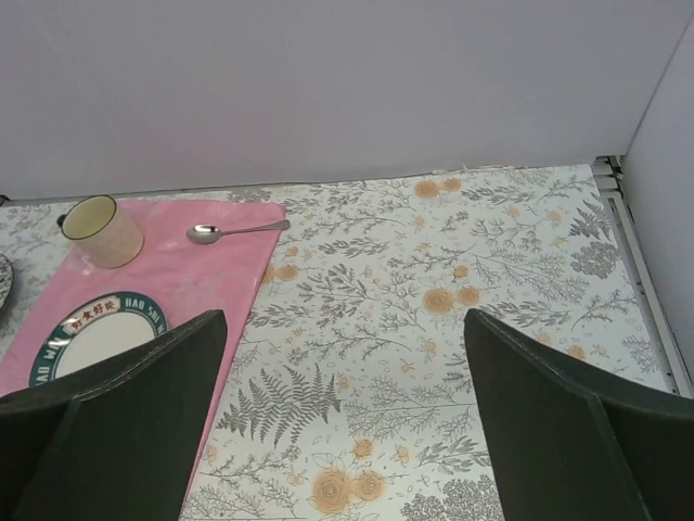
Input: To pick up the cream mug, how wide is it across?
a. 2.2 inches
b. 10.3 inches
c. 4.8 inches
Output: c
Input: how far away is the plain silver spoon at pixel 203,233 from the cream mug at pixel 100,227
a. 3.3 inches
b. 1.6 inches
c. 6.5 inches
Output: c
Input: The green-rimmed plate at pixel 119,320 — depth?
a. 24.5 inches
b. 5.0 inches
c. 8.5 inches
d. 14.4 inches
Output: a
